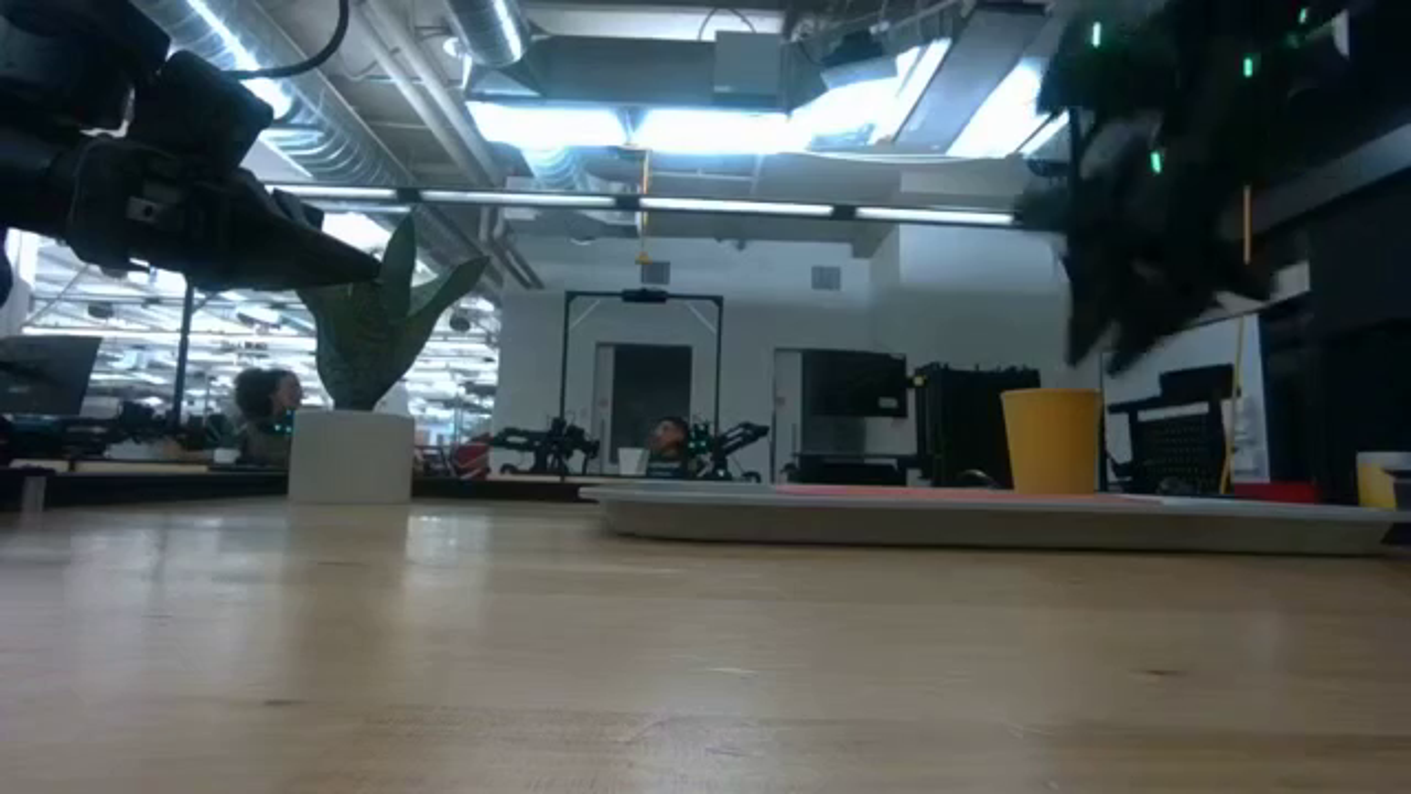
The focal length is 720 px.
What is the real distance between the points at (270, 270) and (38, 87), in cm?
14.6
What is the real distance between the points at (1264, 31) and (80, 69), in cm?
66.1
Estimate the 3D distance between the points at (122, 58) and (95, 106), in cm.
3.1
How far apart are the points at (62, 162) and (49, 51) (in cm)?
6.0
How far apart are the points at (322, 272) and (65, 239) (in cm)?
10.9
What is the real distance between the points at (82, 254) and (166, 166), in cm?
8.1
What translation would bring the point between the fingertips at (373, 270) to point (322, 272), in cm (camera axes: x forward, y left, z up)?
-1.2, 2.2, -0.3
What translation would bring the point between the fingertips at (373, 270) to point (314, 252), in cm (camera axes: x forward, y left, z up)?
-1.5, 2.5, 0.7
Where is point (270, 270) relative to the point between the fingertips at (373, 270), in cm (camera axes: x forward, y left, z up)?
-2.2, 4.5, -0.4
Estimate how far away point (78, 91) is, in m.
0.379
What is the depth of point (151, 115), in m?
0.368
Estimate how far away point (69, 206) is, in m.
0.305
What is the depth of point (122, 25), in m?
0.388
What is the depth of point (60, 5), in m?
0.371
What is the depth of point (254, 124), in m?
0.412
